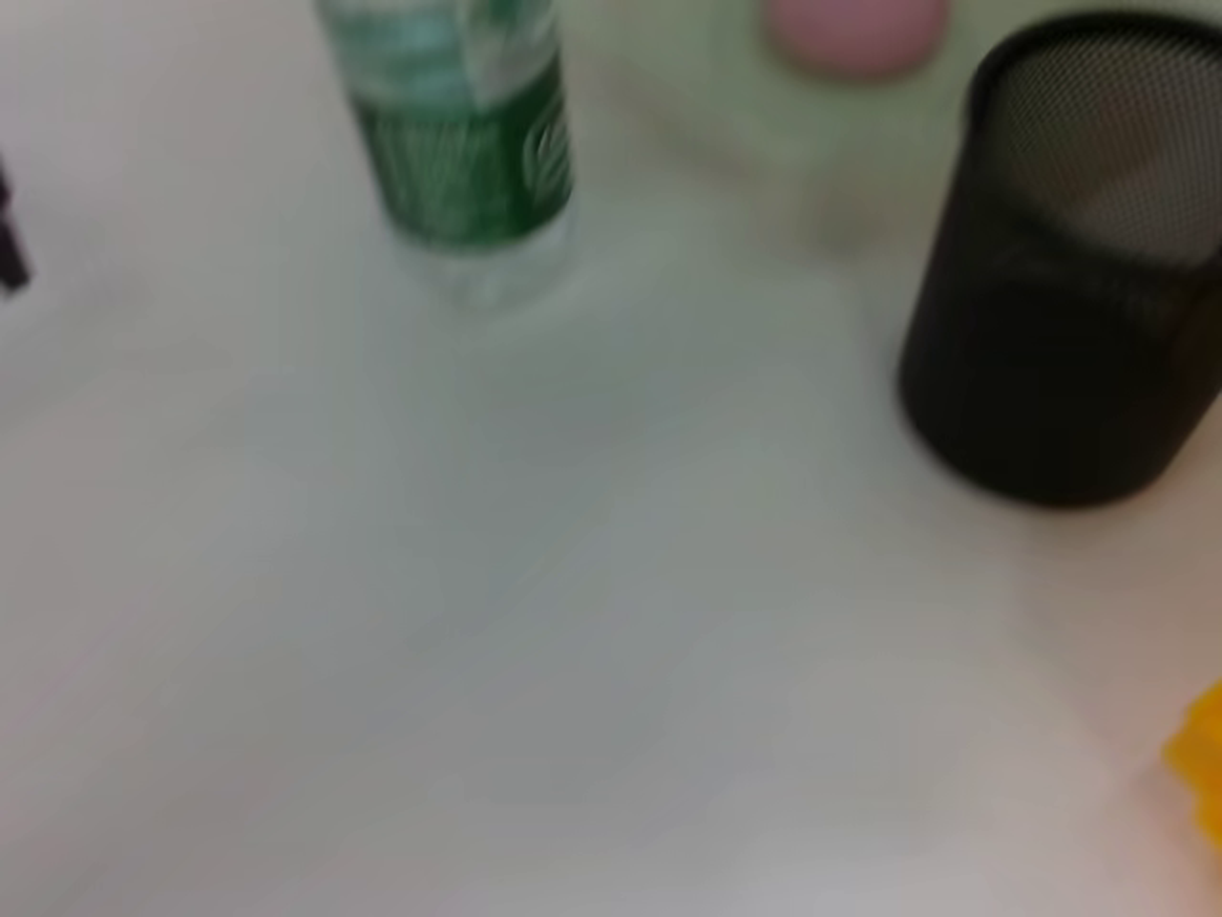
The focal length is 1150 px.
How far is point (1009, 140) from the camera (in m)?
0.290
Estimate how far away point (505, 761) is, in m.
0.284
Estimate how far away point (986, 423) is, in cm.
30.5
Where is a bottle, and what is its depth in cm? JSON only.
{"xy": [451, 81], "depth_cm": 28.7}
